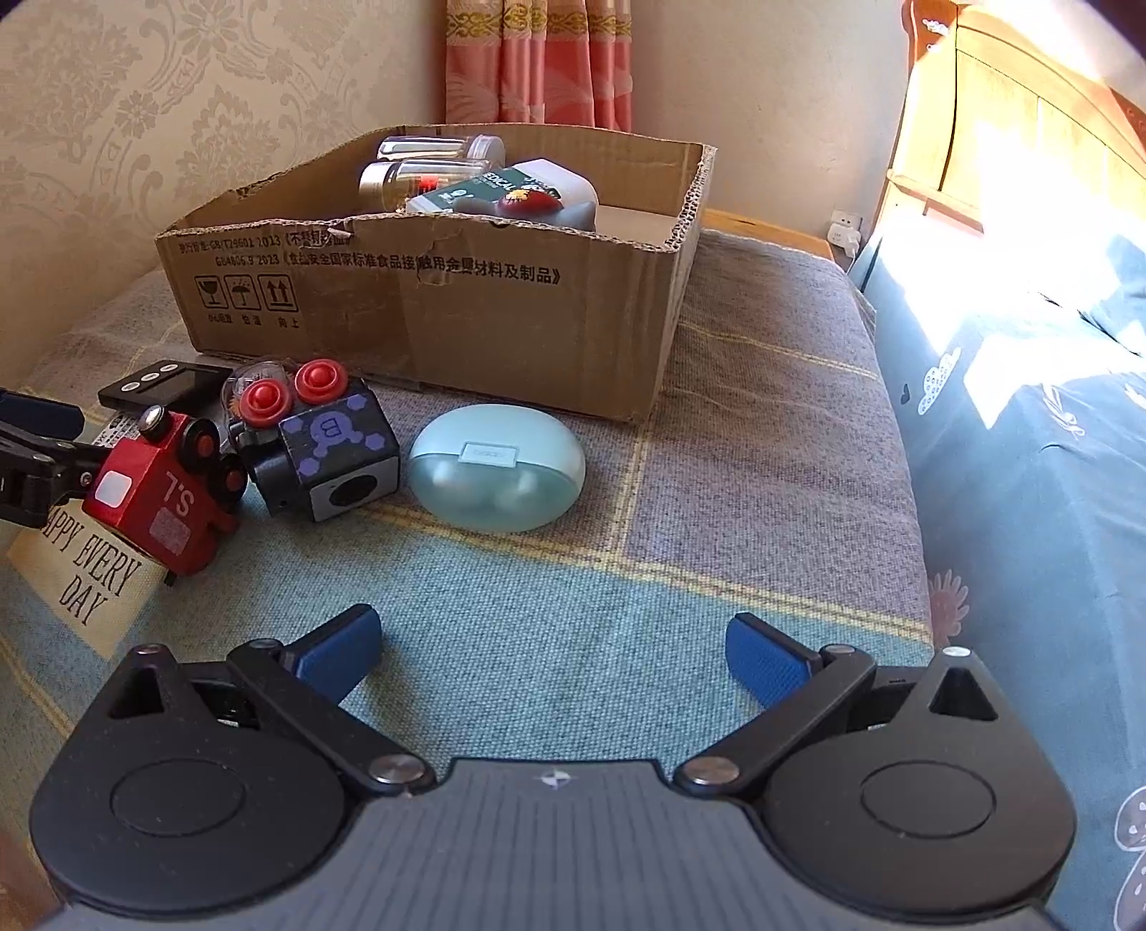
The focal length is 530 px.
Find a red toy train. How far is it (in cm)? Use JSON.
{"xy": [157, 493], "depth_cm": 13.0}
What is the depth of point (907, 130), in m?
0.791
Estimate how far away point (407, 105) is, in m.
0.658
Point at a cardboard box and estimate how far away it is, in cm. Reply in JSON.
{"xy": [429, 315], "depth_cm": 19.0}
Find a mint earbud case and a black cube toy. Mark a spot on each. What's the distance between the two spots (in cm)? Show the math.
Mint earbud case: at (497, 466), depth: about 16.5 cm
Black cube toy: at (322, 445), depth: about 15.8 cm
Difference in the image plane: about 5.7 cm
Depth difference = 16.5 - 15.8 = 0.7 cm
Total distance = sqrt(difference in the image plane^2 + depth difference^2) = sqrt(5.7^2 + 0.7^2) = 5.7 cm
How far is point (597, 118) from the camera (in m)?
0.900
